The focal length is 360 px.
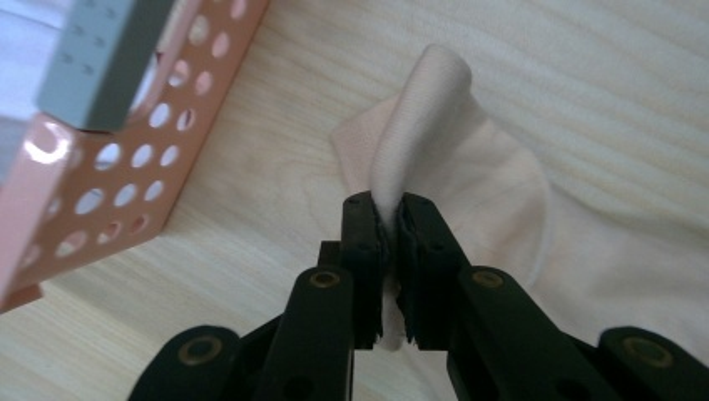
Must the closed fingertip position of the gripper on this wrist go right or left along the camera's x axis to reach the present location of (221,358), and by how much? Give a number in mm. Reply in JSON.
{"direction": "left", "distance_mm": 29}

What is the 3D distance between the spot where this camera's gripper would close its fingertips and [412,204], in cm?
1.4

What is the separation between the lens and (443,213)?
0.141 m

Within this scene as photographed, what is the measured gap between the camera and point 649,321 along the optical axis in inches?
5.58

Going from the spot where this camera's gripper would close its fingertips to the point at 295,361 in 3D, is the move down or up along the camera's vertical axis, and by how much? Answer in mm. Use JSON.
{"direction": "down", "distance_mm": 16}

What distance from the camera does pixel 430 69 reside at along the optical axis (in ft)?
0.337

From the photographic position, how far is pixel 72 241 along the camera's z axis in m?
0.109

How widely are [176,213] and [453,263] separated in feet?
0.435

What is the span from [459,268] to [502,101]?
0.092 m

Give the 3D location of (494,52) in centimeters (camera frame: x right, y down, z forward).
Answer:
(5.4, -5.7, 14.0)

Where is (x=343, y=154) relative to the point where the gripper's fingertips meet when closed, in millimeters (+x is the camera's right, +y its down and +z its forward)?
(-13, -25, 38)

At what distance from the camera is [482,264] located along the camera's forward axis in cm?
13.9

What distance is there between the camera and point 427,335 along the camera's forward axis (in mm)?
79

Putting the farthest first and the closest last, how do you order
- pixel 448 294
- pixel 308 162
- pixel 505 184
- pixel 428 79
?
pixel 308 162
pixel 505 184
pixel 428 79
pixel 448 294

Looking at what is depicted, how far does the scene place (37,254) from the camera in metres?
0.097

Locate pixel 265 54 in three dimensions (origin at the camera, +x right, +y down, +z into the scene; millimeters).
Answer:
(-37, -61, 151)

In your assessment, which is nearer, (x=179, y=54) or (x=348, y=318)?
(x=348, y=318)

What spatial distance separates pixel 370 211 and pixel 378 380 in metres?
0.096

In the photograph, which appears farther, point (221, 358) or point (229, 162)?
point (229, 162)

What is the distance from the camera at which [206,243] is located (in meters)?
0.162

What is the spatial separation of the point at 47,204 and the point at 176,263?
92 millimetres

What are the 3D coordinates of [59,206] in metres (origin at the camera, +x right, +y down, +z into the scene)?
(-0.078, 0.002, 0.095)

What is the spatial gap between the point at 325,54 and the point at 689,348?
0.185 metres

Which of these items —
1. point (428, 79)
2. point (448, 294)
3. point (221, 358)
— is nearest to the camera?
point (221, 358)

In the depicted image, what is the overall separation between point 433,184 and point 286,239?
0.066 metres

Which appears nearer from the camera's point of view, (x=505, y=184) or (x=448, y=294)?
(x=448, y=294)

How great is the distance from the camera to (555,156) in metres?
0.141
